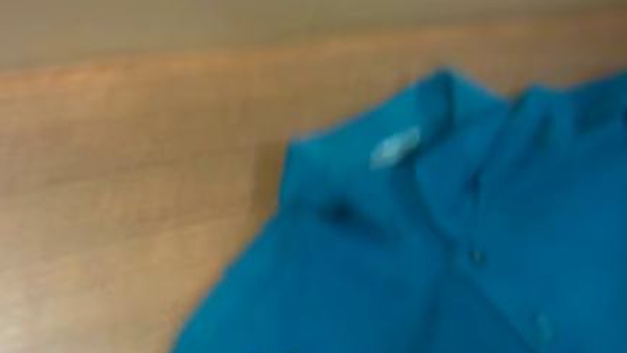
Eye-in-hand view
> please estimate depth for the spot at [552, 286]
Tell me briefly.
The z-distance from the camera to the spot at [552, 286] is 327 millimeters.
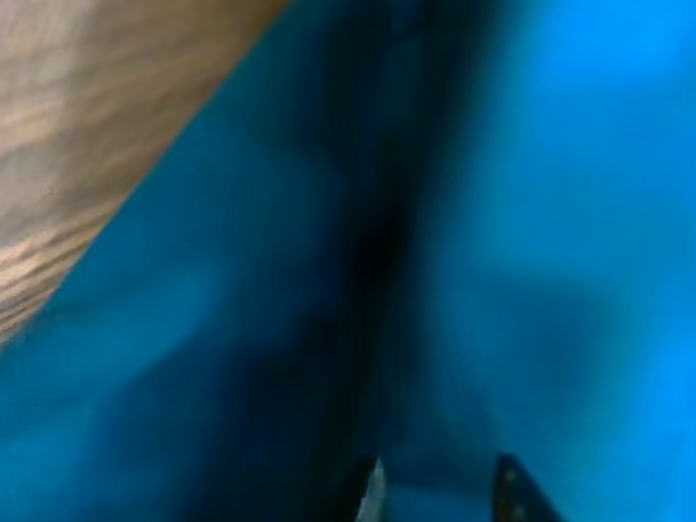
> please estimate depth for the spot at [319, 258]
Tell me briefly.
The z-distance from the camera to the spot at [319, 258] is 135 millimeters.
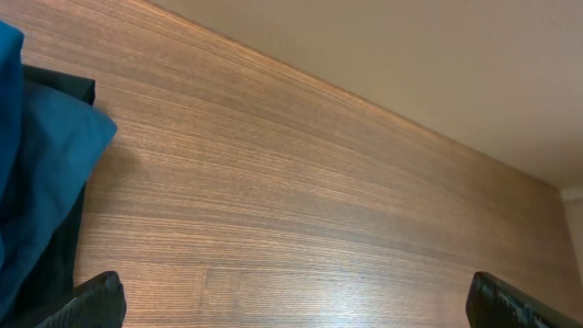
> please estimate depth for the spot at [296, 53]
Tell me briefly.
The z-distance from the camera to the spot at [296, 53] is 473 millimeters.
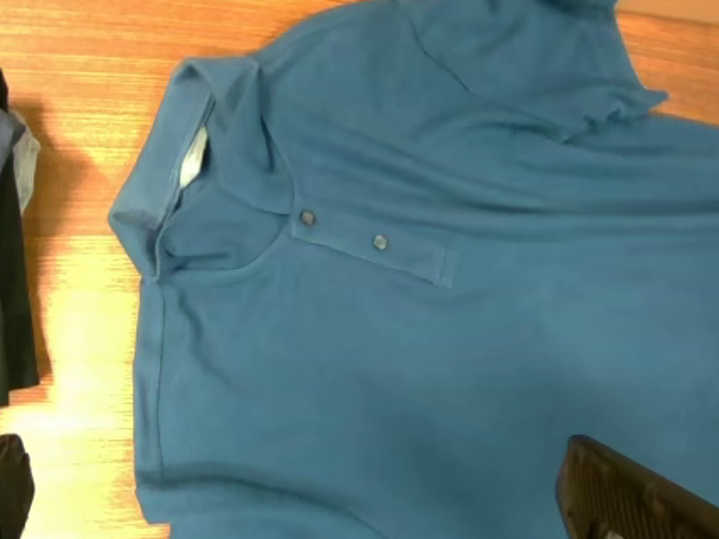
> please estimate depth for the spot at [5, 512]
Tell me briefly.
The z-distance from the camera to the spot at [5, 512] is 82 millimeters.
